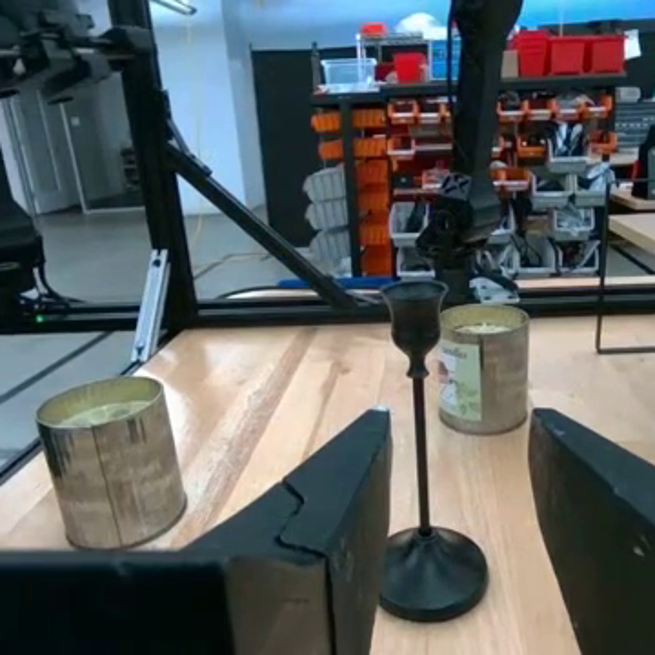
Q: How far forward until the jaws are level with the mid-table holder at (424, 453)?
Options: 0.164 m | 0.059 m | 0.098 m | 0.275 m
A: 0.164 m
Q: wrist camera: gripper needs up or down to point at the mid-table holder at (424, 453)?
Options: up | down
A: down
